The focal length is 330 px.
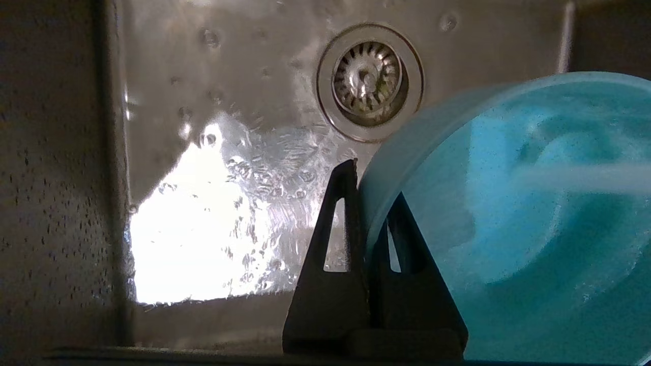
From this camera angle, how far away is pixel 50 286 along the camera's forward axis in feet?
0.640

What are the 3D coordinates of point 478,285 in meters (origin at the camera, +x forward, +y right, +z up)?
(0.162, 0.073, -0.049)

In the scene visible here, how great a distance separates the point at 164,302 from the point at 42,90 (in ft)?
0.669

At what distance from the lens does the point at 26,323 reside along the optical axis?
0.175 meters

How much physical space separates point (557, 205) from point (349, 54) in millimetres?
232

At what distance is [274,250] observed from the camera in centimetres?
33.4

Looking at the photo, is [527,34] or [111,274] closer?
[111,274]

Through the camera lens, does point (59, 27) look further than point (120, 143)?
No

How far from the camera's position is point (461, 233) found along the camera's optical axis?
0.522 feet

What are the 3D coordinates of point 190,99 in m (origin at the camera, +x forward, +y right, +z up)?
(0.289, -0.121, 0.075)

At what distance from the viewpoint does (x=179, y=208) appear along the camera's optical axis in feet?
0.986

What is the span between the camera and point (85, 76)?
23.8cm

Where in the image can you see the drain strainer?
(368, 82)

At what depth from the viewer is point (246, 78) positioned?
11.77 inches

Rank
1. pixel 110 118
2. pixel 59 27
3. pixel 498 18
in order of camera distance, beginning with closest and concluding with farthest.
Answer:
1. pixel 59 27
2. pixel 110 118
3. pixel 498 18

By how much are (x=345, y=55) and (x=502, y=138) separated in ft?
0.711

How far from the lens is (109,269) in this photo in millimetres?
275

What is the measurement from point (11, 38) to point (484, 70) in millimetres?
387
